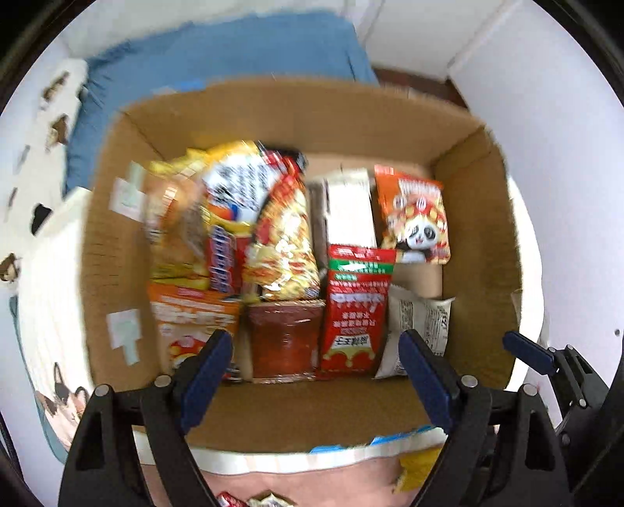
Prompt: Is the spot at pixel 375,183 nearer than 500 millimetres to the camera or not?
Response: yes

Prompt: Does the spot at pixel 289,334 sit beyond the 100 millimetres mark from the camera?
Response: yes

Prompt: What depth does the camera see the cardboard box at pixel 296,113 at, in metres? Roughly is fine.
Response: about 0.17 metres

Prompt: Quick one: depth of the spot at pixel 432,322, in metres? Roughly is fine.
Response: about 0.23 metres

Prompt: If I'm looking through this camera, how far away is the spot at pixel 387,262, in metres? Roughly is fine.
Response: about 0.22 metres

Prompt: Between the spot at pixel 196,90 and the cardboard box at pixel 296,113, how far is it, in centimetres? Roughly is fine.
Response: about 9 centimetres

